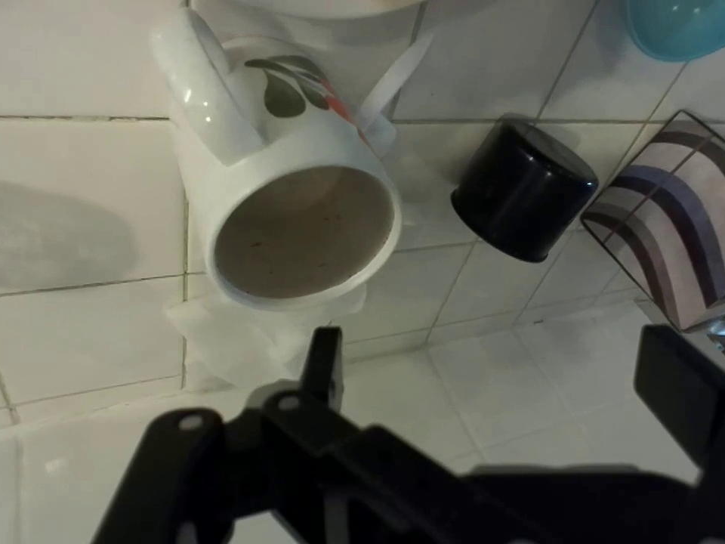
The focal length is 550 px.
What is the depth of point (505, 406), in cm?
53.0
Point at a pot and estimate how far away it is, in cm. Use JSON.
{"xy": [523, 193], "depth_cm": 32.2}
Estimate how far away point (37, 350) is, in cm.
34.9
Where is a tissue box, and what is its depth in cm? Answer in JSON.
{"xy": [686, 203], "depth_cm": 41.2}
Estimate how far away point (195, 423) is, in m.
0.11
